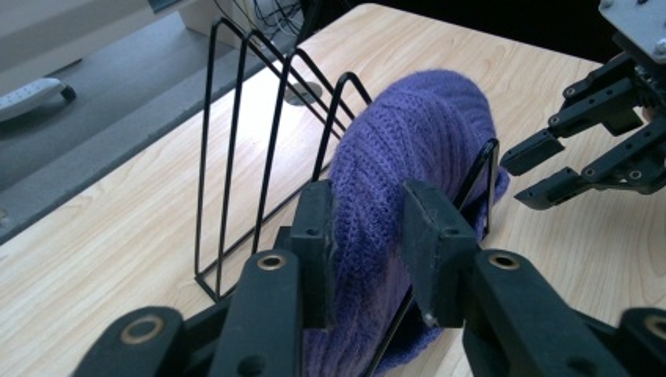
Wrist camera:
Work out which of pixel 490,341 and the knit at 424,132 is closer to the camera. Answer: Pixel 490,341 is the nearer one.
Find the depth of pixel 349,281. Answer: Maybe 3.7 inches.
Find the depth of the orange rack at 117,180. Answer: I don't see the orange rack anywhere in the frame.
